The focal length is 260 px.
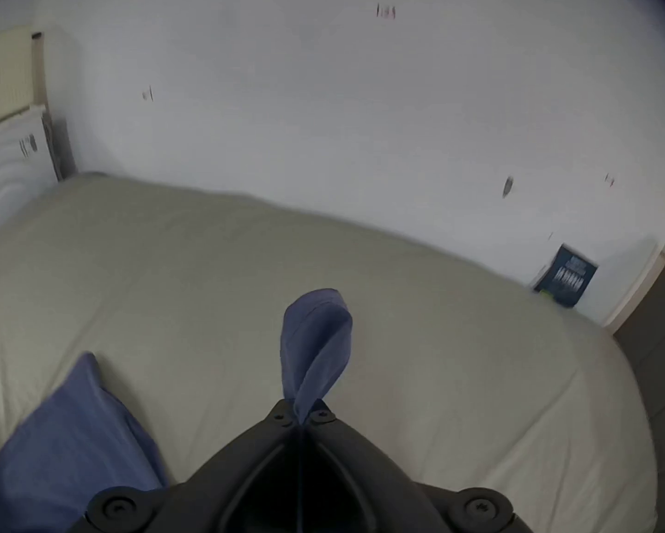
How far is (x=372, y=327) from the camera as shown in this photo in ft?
1.17

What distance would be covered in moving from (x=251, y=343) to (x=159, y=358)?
11.7 cm

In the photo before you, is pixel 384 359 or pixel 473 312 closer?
pixel 384 359

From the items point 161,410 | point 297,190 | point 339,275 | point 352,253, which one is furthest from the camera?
point 297,190

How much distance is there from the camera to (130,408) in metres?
0.19

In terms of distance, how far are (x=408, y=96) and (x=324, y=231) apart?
338 millimetres

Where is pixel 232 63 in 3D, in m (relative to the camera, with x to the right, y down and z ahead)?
(-0.215, -0.490, 0.476)

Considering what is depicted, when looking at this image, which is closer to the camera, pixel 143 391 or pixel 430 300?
pixel 143 391

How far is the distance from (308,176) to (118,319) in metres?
0.50

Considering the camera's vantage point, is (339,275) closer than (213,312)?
No

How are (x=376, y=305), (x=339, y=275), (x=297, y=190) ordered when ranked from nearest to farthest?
1. (x=376, y=305)
2. (x=339, y=275)
3. (x=297, y=190)

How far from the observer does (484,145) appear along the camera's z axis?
47.3cm

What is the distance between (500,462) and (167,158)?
1.01 metres

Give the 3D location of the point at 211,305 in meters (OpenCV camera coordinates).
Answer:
(-0.167, 0.052, 0.333)

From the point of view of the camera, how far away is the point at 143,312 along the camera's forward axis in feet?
0.97

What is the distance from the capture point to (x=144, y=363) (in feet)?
0.79

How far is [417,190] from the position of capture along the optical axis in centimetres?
56.8

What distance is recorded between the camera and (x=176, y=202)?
556mm

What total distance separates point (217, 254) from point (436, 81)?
544 mm

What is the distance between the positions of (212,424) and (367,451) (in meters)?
0.22

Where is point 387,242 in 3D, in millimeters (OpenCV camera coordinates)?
(117, -51, 550)

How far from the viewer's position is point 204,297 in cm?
34.1

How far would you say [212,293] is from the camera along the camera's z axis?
1.149 ft
